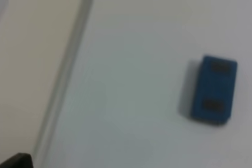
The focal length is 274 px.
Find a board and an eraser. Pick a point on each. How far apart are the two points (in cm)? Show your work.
Board: at (129, 135), depth ≈ 42.1 cm
Eraser: at (215, 90), depth ≈ 41.8 cm
Gap in the image plane ≈ 14.9 cm
Depth gap = 42.1 - 41.8 = 0.3 cm
Distance = √(gap in the image plane² + depth gap²) = √(14.9² + 0.3²) = 14.9 cm
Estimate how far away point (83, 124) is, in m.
0.43
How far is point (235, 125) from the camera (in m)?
0.42
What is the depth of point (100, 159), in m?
0.41
